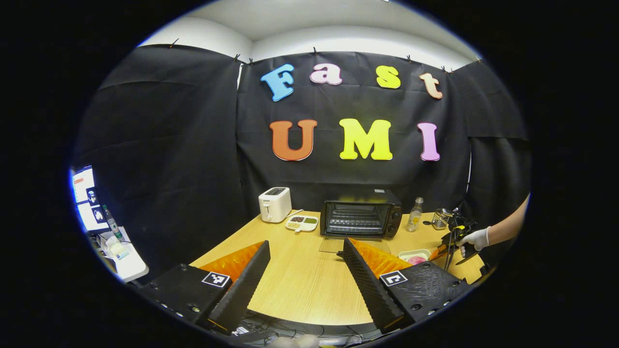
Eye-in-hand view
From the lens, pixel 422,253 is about 388 millimetres away.
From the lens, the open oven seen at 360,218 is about 660 millimetres away.
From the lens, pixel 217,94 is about 700 millimetres away.
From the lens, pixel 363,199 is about 577 millimetres away.
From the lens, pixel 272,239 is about 585 millimetres away.
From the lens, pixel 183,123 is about 553 millimetres away.
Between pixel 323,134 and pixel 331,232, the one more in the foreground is pixel 331,232.
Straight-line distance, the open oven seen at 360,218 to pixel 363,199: 145 millimetres.
